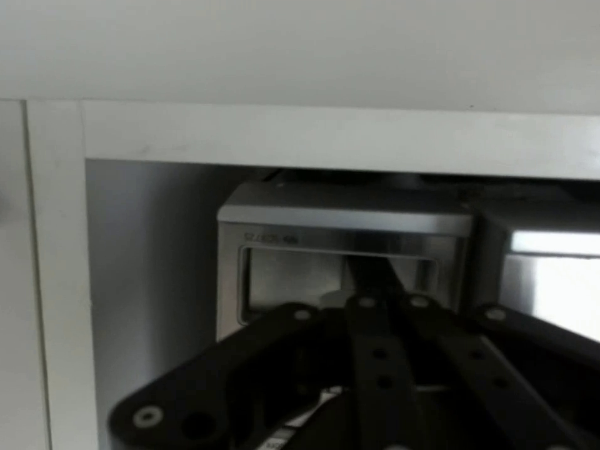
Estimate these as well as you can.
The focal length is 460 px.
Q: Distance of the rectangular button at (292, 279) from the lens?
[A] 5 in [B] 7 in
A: B
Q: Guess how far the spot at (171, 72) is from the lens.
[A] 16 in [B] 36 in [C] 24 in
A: A
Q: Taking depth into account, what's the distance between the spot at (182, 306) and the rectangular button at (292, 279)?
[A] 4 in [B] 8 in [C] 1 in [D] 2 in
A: A
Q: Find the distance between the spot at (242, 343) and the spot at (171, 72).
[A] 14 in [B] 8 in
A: A
